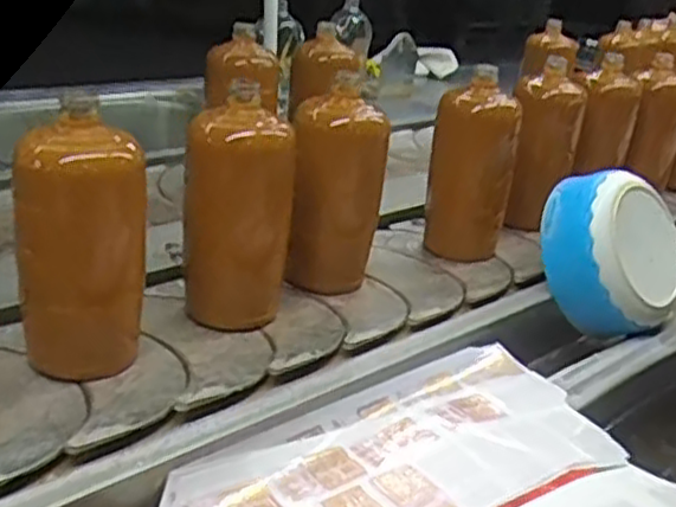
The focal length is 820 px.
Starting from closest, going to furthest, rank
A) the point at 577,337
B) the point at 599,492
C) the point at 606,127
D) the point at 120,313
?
the point at 599,492, the point at 120,313, the point at 577,337, the point at 606,127

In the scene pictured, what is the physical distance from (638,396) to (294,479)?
41.9 cm

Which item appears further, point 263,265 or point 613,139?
point 613,139

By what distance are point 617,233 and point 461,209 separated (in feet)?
0.586

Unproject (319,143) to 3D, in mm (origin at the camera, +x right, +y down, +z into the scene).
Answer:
(-16, -91, 687)

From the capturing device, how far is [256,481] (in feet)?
1.701

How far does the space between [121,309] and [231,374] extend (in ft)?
0.296

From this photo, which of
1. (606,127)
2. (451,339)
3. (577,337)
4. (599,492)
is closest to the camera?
(599,492)

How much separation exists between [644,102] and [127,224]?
718 millimetres

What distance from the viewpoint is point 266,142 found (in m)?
0.617

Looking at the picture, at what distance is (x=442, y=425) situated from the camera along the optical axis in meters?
0.580

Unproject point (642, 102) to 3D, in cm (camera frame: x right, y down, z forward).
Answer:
(37.4, -18.6, 101.2)

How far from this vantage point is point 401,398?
2.039ft

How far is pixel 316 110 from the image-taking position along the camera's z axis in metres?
0.691

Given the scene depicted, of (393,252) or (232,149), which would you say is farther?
(393,252)

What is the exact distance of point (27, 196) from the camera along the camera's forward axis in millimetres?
527

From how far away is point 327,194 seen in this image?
0.713 meters

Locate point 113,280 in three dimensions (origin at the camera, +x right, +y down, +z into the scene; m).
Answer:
(-0.155, 0.018, 0.570)

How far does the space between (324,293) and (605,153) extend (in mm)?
493

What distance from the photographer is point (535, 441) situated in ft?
1.884

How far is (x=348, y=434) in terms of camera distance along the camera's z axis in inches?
22.43

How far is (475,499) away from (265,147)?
0.955 ft

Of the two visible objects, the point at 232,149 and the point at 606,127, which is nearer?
the point at 232,149
